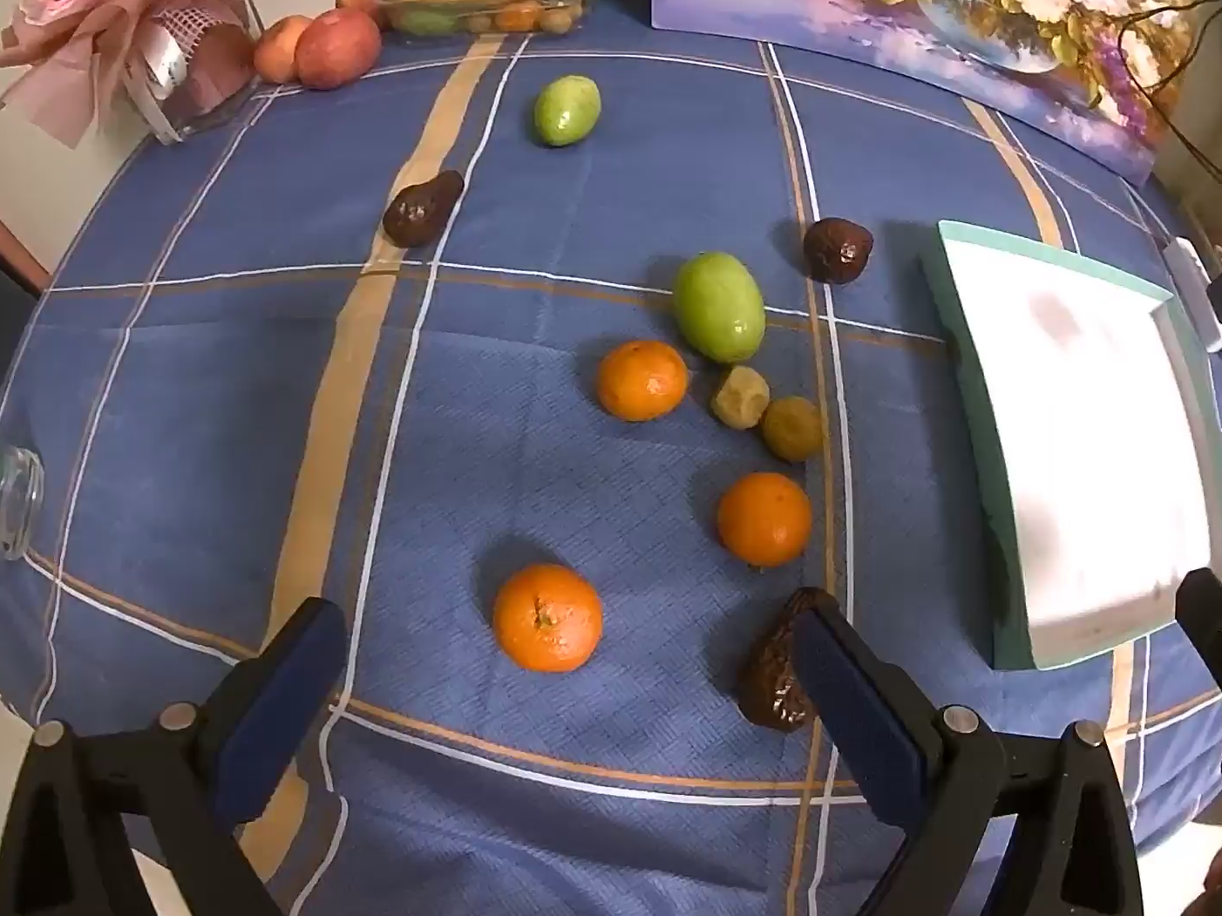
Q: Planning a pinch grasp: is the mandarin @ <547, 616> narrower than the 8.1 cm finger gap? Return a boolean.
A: true
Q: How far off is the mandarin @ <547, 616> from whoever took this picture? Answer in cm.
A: The camera is 16.8 cm from the mandarin @ <547, 616>.
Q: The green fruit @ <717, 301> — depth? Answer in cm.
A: The depth is 20.2 cm.
